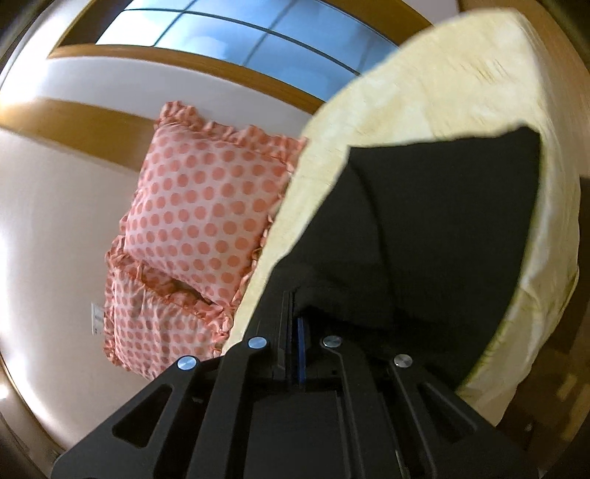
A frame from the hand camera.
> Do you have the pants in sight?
Yes
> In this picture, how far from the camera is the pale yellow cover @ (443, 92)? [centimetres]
Approximately 10.5 centimetres
